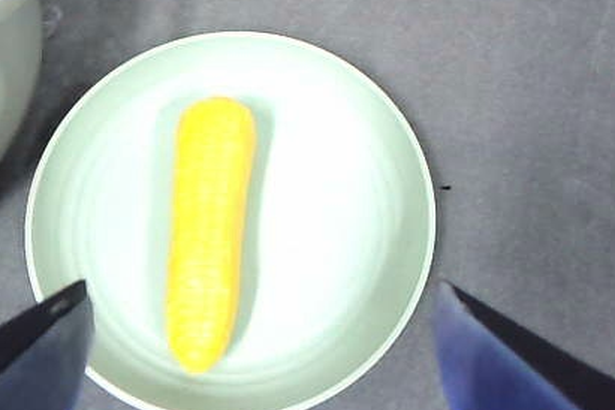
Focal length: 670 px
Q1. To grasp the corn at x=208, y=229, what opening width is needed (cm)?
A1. Just about 3.5 centimetres.

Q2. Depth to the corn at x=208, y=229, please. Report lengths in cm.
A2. About 31.3 centimetres from the camera.

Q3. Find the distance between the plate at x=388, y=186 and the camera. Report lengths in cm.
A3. Roughly 34.8 centimetres from the viewpoint.

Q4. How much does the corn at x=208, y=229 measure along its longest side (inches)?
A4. I'd guess 5.2 inches.

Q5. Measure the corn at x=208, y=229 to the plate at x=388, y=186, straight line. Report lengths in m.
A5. I'd say 0.098 metres.

